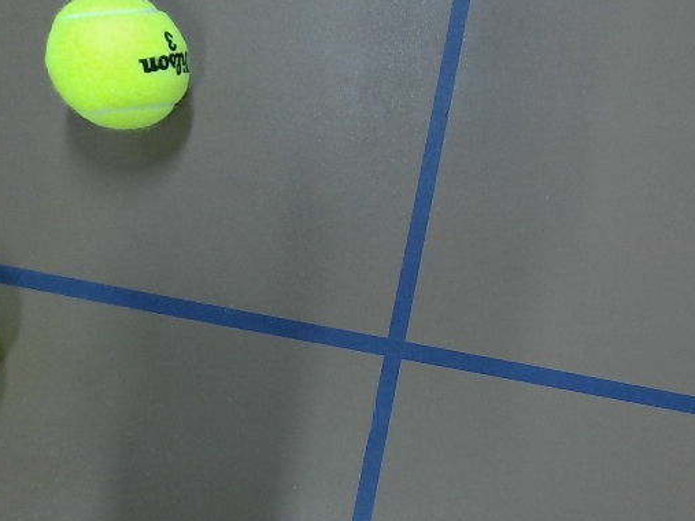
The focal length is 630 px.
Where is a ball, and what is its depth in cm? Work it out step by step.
Position in the image: (117, 52)
Opposite edges: (77, 111), (156, 7)
Size in pixels = √((156 − 77)² + (111 − 7)²) = 131 px
Real size ≈ 6.5 cm
Distance from the camera = focal length × real size / size in pixels = 630 × 6.5 / 131 = 31.3 cm
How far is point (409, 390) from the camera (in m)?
0.355
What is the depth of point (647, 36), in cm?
39.1
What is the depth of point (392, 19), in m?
0.379
